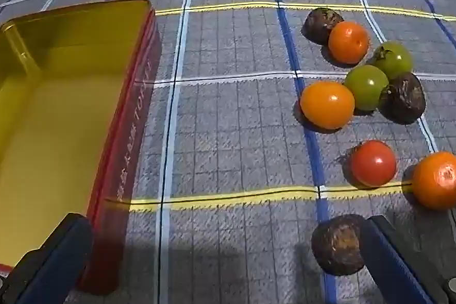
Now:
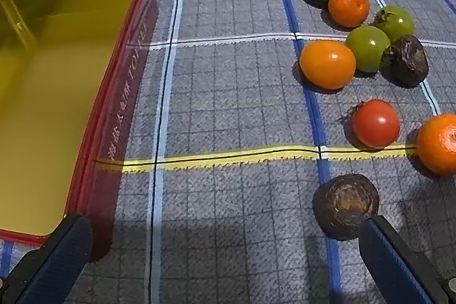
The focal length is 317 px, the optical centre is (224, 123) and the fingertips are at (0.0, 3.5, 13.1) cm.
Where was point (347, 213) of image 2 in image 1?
[344, 252]
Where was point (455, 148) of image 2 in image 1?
[449, 185]
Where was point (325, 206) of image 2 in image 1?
[323, 246]
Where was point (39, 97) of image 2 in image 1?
[44, 131]
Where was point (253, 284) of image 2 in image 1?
out of view
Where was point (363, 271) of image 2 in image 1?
[358, 303]
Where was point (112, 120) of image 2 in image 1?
[120, 159]
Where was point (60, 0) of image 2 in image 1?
[64, 33]
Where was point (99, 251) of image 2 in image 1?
[108, 288]
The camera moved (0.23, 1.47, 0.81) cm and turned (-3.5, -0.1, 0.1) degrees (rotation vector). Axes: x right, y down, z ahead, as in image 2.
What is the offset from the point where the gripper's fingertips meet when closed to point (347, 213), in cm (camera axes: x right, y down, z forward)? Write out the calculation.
Match in image 1: (344, 252)
Lens distortion: too large to triangulate
Depth by eye ≈ 15.1 cm
Right of the camera ≈ 6.4 cm
Down from the camera ≈ 4.7 cm
Offset = (right, down, depth) - fingertips = (6.4, 4.7, 15.1) - (0.0, 3.5, 13.1) = (6.4, 1.2, 2.0) cm
Would the fingertips close on that exact spot? no
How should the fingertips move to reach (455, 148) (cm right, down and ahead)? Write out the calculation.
Match in image 1: (449, 185)
Lens distortion: too large to triangulate
Depth by eye ≈ 15.5 cm
Right of the camera ≈ 14.1 cm
Down from the camera ≈ 1.5 cm
Offset = (right, down, depth) - fingertips = (14.1, 1.5, 15.5) - (0.0, 3.5, 13.1) = (14.1, -2.0, 2.4) cm
Would the fingertips close on that exact spot? no
